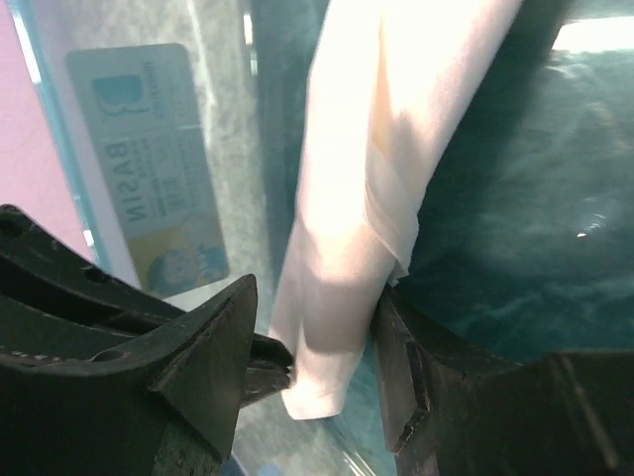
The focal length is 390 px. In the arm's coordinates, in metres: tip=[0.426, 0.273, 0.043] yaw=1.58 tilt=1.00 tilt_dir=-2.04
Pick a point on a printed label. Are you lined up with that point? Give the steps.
Printed label: pixel (158, 169)
Going straight down, the gripper lands at: (310, 284)
Gap right in the image ≈ -0.083 m
Gap up in the image ≈ 0.030 m
Image right, in the arm's axes = (cos(yaw), sin(yaw)) = (cos(1.58), sin(1.58)) = (-0.009, 1.000)
Image up, in the arm's axes = (-sin(yaw), cos(yaw)) = (-1.000, -0.009)
Move = gap right × image right + gap up × image up = -0.083 × (-0.009, 1.000) + 0.030 × (-1.000, -0.009) = (-0.029, -0.083) m
Goal = tip + move = (0.426, 0.273) + (-0.029, -0.083) = (0.397, 0.190) m
Distance to move = √((-0.029)² + (-0.083)²) = 0.088 m
Lined up (within 0.02 m)? 0.088 ≥ 0.02, so no
